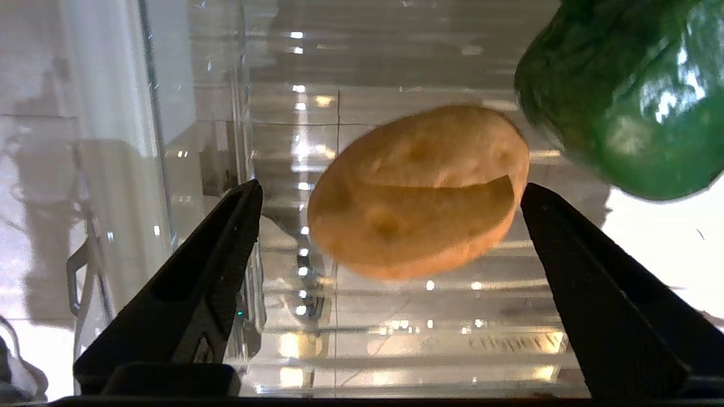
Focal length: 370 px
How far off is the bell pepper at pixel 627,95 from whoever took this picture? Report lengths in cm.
approximately 10.9 cm

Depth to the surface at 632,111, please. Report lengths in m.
approximately 0.111 m

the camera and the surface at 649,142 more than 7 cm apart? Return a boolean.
true

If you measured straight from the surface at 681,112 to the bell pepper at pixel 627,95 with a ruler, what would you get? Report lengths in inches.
approximately 0.7 in

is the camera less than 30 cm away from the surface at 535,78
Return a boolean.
true

